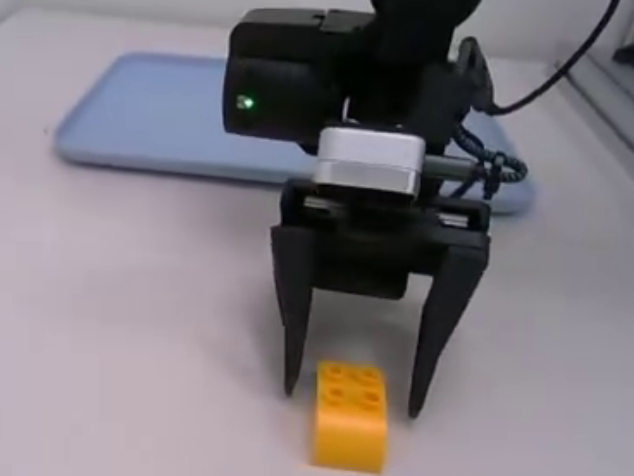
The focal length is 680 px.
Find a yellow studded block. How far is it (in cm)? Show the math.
Pixel: (352, 407)
Edge pixels: (348, 470), (354, 366)
Apparent span = √((354 - 348)² + (470 - 366)²) = 104 px
True span ≈ 4.9 cm
Depth = focal length × true span / apparent span = 680 × 4.9 / 104 = 32.0 cm
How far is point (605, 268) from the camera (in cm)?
45.7
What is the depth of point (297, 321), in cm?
31.9
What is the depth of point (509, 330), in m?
0.394
